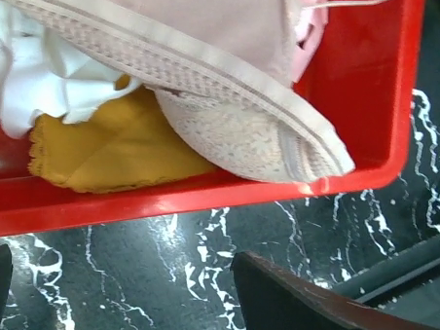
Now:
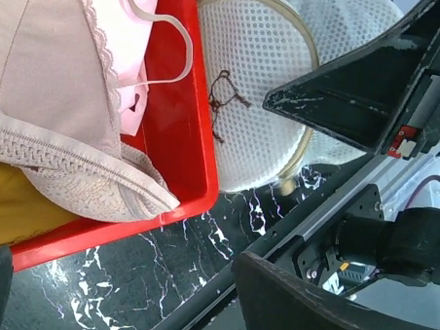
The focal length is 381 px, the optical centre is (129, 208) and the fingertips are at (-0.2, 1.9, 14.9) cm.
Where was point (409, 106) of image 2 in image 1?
out of view
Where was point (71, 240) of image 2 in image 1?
[201, 194]
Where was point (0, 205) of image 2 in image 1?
[126, 143]
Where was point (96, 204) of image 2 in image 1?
[244, 152]
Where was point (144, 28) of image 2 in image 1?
out of view
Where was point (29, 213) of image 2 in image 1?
[157, 156]
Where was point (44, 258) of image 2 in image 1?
[166, 210]
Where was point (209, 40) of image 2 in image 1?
out of view
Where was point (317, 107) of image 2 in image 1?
out of view
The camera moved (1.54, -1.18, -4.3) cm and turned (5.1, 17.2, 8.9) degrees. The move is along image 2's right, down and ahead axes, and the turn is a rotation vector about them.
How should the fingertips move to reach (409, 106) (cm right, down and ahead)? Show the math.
Same point in image 1: out of view, so can't triangulate
Depth by eye ≈ 21.3 cm
Right of the camera ≈ 15.8 cm
Down from the camera ≈ -5.8 cm
From the fingertips = (right, down, depth) - fingertips = (15.8, -5.8, 21.3) - (-0.2, 1.9, 14.9) = (16.0, -7.7, 6.4) cm
Would closing now pinch that exact spot? no
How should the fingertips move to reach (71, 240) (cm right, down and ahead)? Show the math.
Same point in image 1: (201, 194)
Lens distortion: small
Corrected for the turn = (201, 194) rotated by (-5.1, -17.2, -8.9) degrees = (86, 226)
Disparity in x = 86 - 71 = 15 px
Pixels from centre = 86 - 129 = -43 px
Depth = (focal length * move right - pixels from centre * move ahead) / disparity = (381 * 1.54 - (-43) * (-4.3)) / 15 = (586.74 - 184.9) / 15 = 401.84 / 15 = 26.8 cm
Right of the camera = (x - centre x) * depth / focal length = (71 - 129) * 26.8 / 381 = -4.1 cm
Down from the camera = (y - centre y) * depth / focal length = (240 - 208) * 26.8 / 381 = 2.3 cm
From the fingertips = (right, down, depth) - fingertips = (-4.1, 2.3, 26.8) - (-0.2, 1.9, 14.9) = (-3.9, 0.4, 11.9) cm
Would closing now pinch that exact spot? no
